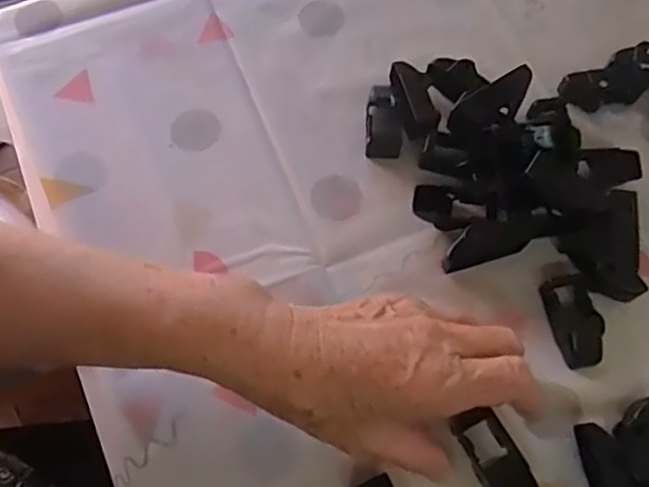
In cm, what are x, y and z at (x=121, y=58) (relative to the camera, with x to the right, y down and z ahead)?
(-13.8, -12.5, 42.0)

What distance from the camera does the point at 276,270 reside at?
14.30 inches

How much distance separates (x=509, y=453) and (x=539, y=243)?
0.406ft

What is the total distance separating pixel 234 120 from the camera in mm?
408

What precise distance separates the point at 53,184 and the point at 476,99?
0.868 ft

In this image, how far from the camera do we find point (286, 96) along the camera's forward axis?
0.412 m

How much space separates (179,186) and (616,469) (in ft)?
0.955

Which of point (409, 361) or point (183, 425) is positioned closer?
point (409, 361)

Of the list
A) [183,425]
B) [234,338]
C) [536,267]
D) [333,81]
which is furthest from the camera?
[333,81]

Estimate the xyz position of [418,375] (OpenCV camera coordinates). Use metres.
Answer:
(0.041, 0.058, 0.273)

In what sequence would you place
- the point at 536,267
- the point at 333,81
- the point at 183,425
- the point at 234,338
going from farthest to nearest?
the point at 333,81 > the point at 536,267 > the point at 183,425 > the point at 234,338

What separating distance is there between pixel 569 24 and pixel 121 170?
1.061ft

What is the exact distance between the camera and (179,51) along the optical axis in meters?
0.421

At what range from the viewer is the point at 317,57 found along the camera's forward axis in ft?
1.396

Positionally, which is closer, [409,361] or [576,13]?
[409,361]

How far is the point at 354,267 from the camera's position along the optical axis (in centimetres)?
37.0

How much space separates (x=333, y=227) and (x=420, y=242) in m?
0.054

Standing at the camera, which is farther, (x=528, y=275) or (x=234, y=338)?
(x=528, y=275)

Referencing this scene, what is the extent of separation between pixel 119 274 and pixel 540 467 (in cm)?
23.6

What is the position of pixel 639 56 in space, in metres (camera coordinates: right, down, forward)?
(0.207, -0.123, 0.406)

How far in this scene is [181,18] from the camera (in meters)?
0.431

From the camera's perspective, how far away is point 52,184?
38.8 cm

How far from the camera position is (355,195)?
388 millimetres
